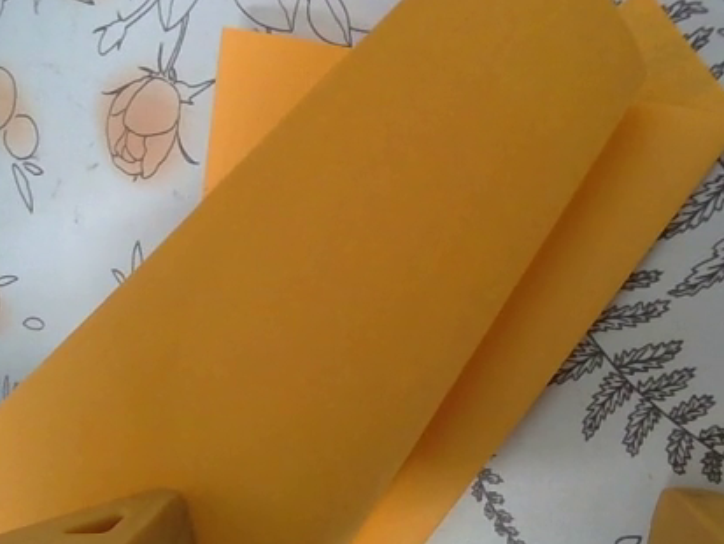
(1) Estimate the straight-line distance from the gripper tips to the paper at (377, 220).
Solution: 4.2 cm.
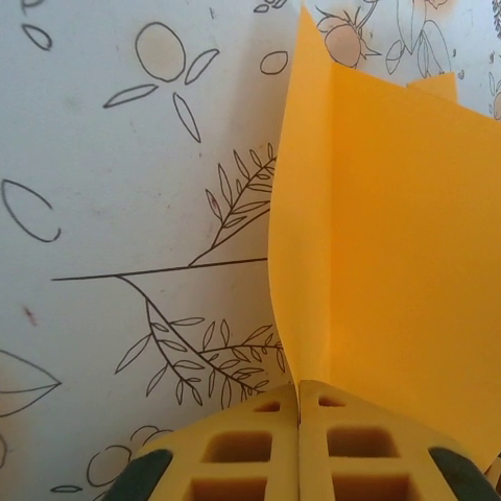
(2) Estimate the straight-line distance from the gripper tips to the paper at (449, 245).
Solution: 4.9 cm.
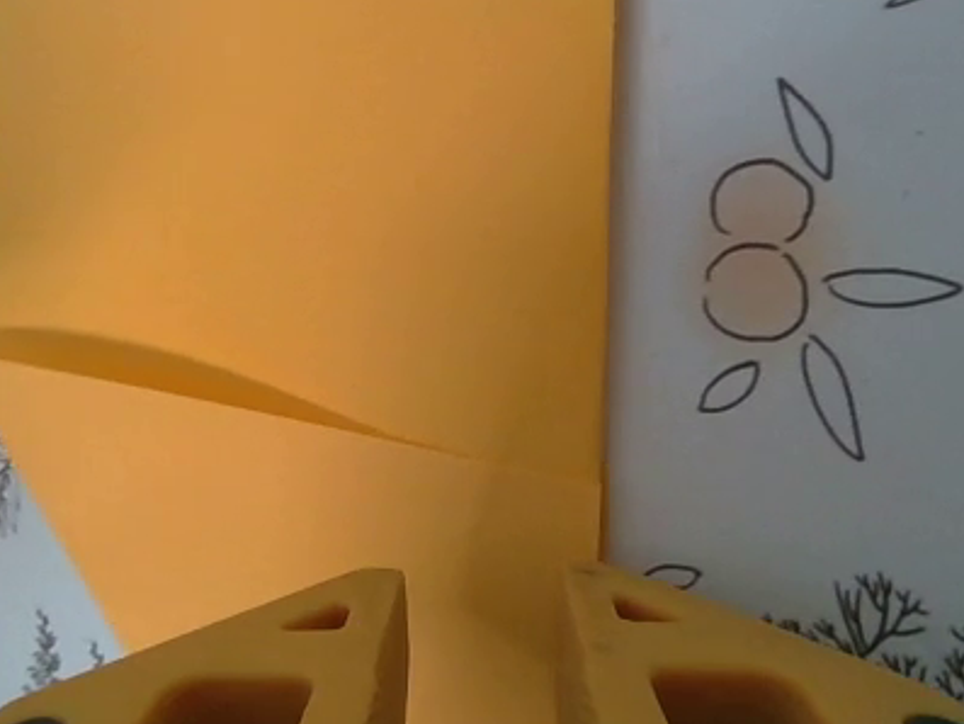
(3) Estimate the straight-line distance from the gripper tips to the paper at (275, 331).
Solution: 4.1 cm.
